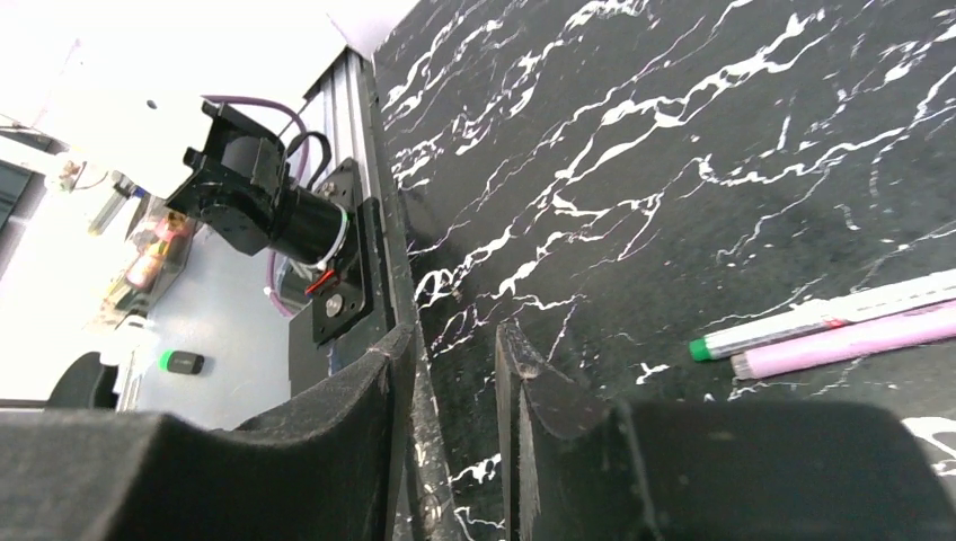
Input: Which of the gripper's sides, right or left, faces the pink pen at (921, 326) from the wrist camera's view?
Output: right
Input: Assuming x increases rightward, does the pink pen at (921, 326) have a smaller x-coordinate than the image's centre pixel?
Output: no
